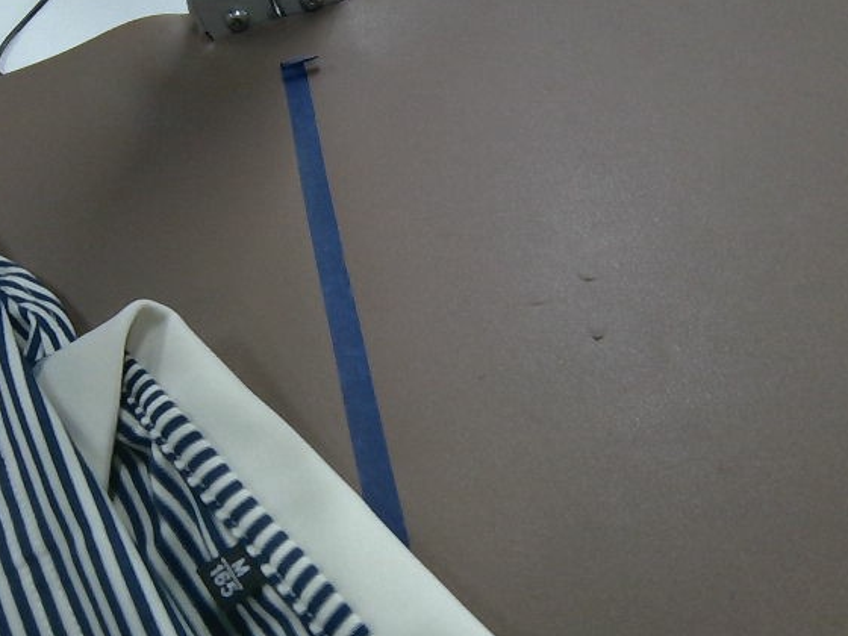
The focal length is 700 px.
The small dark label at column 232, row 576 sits 18.2 cm from the camera.
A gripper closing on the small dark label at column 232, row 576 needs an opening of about 1.3 cm.
